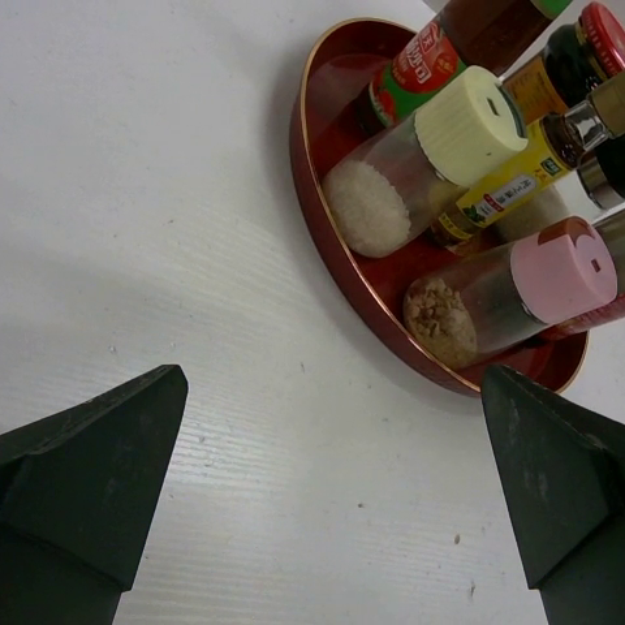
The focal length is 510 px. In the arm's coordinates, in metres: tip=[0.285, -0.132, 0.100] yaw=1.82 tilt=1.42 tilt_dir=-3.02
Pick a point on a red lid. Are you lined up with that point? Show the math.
Red lid: at (615, 52)
Going straight down, the gripper lands at: (199, 439)
Gap right in the picture ≈ 0.176 m
Gap up in the picture ≈ 0.244 m
Picture right, in the arm's axes = (cos(yaw), sin(yaw)) = (cos(1.82), sin(1.82)) = (-0.247, 0.969)
Picture up, in the arm's axes = (-sin(yaw), cos(yaw)) = (-0.969, -0.247)
Move = gap right * picture right + gap up * picture up = 0.176 * (-0.247, 0.969) + 0.244 * (-0.969, -0.247) = (-0.280, 0.110) m
Goal = tip + move = (0.285, -0.132) + (-0.280, 0.110) = (0.005, -0.022) m
Distance to move = sqrt((-0.280)^2 + 0.110^2) = 0.301 m
Lined up (within 0.02 m)? 0.301 >= 0.02, so no
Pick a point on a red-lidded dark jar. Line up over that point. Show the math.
Red-lidded dark jar: at (589, 51)
Going straight down, the gripper lands at: (199, 439)
Gap right in the picture ≈ 0.166 m
Gap up in the picture ≈ 0.250 m
Picture right, in the arm's axes = (cos(yaw), sin(yaw)) = (cos(1.82), sin(1.82)) = (-0.247, 0.969)
Picture up, in the arm's axes = (-sin(yaw), cos(yaw)) = (-0.969, -0.247)
Move = gap right * picture right + gap up * picture up = 0.166 * (-0.247, 0.969) + 0.250 * (-0.969, -0.247) = (-0.283, 0.099) m
Goal = tip + move = (0.285, -0.132) + (-0.283, 0.099) = (0.002, -0.033) m
Distance to move = sqrt((-0.283)^2 + 0.099^2) = 0.300 m
Lined up before the move (within 0.02 m)? 0.300 >= 0.02, so no
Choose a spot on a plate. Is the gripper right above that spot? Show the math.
Plate: at (354, 48)
Going straight down, the gripper lands at: (199, 439)
Gap right in the picture ≈ 0.067 m
Gap up in the picture ≈ 0.293 m
Picture right, in the arm's axes = (cos(yaw), sin(yaw)) = (cos(1.82), sin(1.82)) = (-0.247, 0.969)
Picture up, in the arm's axes = (-sin(yaw), cos(yaw)) = (-0.969, -0.247)
Move = gap right * picture right + gap up * picture up = 0.067 * (-0.247, 0.969) + 0.293 * (-0.969, -0.247) = (-0.300, -0.007) m
Goal = tip + move = (0.285, -0.132) + (-0.300, -0.007) = (-0.015, -0.139) m
Distance to move = sqrt((-0.300)^2 + (-0.007)^2) = 0.300 m
Lined up (within 0.02 m)? 0.300 >= 0.02, so no
